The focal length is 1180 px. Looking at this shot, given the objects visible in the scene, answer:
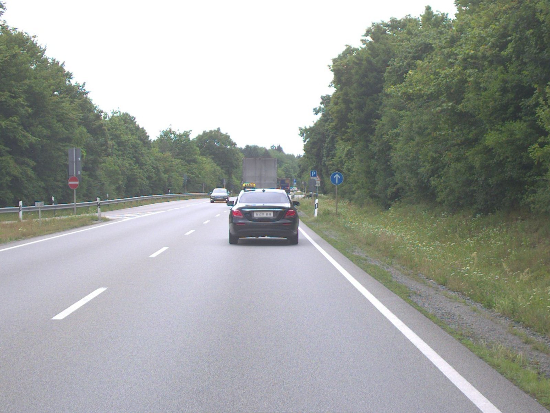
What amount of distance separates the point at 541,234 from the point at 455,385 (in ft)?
63.6

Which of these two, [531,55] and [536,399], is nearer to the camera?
[536,399]

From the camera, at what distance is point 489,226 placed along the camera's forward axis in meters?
33.5

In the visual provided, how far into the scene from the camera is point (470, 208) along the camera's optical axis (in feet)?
129

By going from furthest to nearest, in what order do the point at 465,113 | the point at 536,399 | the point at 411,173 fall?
the point at 411,173 → the point at 465,113 → the point at 536,399

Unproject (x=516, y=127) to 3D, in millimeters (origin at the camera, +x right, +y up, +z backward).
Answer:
(5862, 1912, -28620)

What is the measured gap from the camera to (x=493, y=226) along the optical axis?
33.4m

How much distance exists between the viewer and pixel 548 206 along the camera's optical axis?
88.1 ft

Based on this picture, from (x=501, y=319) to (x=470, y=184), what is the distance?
22408 millimetres

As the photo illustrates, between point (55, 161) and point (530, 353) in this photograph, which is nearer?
point (530, 353)

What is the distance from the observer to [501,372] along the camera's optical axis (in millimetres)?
9855

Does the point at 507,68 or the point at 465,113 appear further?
the point at 465,113

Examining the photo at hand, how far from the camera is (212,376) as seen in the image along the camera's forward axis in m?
9.57

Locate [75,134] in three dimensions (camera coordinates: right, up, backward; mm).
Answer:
(-13279, 4740, -78395)

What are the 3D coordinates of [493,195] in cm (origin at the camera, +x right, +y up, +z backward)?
(631, 32, -3406)

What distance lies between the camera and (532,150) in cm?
2857

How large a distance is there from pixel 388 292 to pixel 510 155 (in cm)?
1448

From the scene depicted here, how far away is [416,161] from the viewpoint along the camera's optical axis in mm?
46179

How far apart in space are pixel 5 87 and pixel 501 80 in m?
48.6

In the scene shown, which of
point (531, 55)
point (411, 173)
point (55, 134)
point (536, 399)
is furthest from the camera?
point (55, 134)

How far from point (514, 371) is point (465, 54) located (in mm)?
25233

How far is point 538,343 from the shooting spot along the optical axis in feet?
38.8

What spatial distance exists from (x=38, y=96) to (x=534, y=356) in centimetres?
6782
